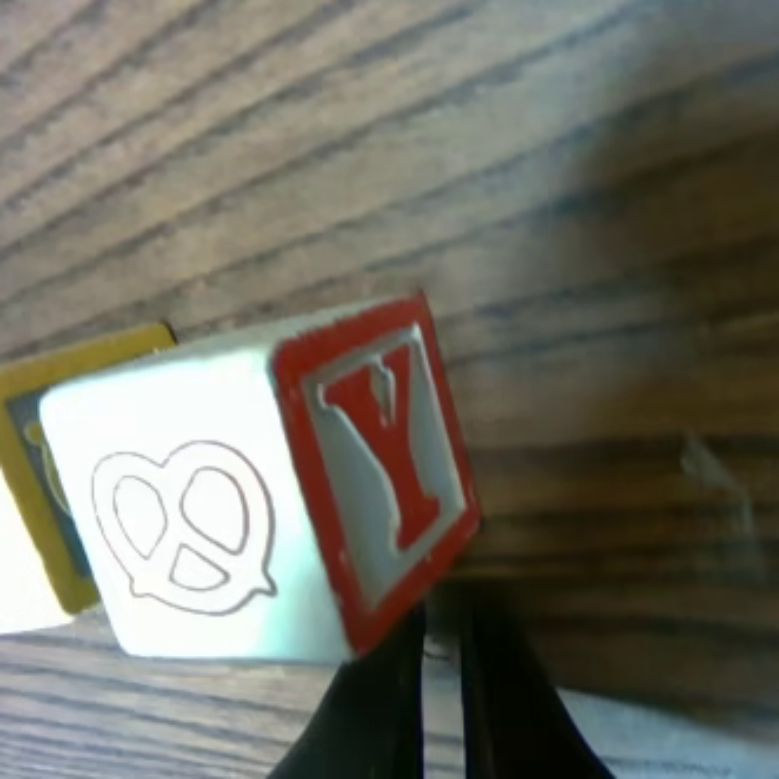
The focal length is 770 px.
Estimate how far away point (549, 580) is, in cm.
9.2
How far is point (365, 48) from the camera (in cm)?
8.5
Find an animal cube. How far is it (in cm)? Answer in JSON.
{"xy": [262, 462], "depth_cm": 6.5}
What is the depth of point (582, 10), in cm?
7.5
